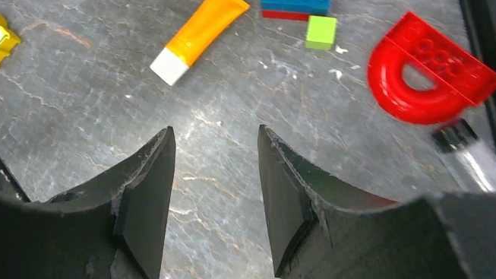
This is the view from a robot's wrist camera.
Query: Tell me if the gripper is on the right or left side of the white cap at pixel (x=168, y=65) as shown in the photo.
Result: right
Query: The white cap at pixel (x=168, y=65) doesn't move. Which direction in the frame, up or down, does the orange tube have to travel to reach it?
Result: down
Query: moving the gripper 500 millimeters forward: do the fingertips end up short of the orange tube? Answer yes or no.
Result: no
